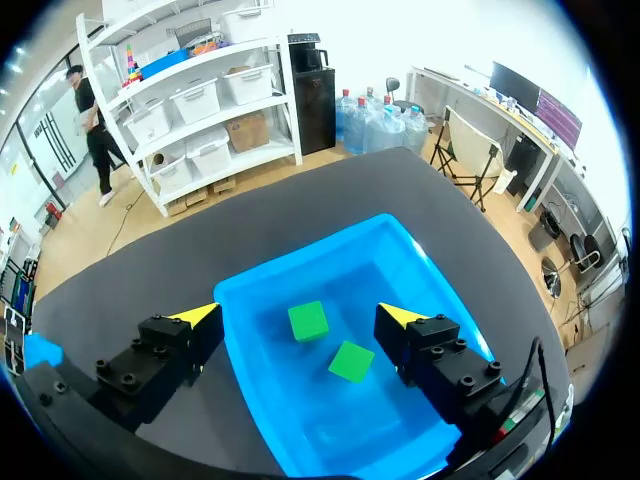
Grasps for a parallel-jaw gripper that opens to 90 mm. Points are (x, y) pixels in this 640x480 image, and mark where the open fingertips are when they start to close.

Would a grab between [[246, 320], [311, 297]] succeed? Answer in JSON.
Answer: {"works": false, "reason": "slips"}

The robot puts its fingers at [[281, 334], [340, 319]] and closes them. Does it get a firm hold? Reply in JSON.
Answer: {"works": true}

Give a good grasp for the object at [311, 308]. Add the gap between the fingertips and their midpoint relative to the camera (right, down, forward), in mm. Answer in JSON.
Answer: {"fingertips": [[283, 332], [336, 317]], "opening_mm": 52, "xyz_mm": [3, 87, 187]}

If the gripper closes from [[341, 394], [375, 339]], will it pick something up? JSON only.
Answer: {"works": true}

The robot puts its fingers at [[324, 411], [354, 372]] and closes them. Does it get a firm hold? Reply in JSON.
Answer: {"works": false, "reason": "finger_hits_object"}

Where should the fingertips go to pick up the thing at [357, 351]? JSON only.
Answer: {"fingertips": [[323, 350], [374, 372]]}

